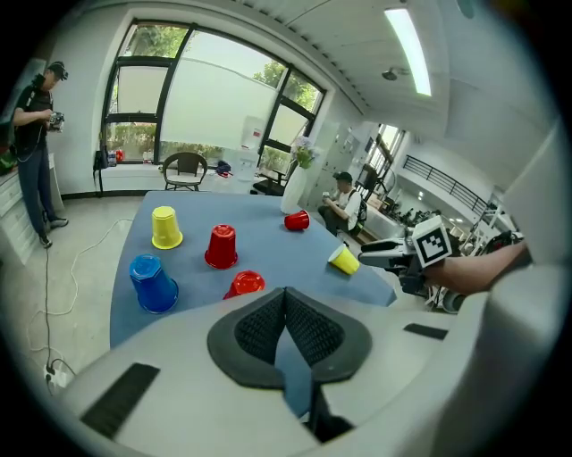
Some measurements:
Give me the depth of the surface at (365, 191). (in m)
Answer: 3.84 metres
Give me the depth of the surface at (190, 266). (in m)
Answer: 0.24 metres
The surface at (182, 235) and the surface at (227, 286): which one is nearer to the camera?
Answer: the surface at (227, 286)
Compute the depth of the surface at (261, 109) in camera coordinates. (in m)
Answer: 1.87 metres
How far does the camera sit from the surface at (186, 146), in m?
Answer: 1.64 metres
I need to know: is the surface at (357, 128) over 1.1 metres from the camera? (yes/no)
Answer: yes
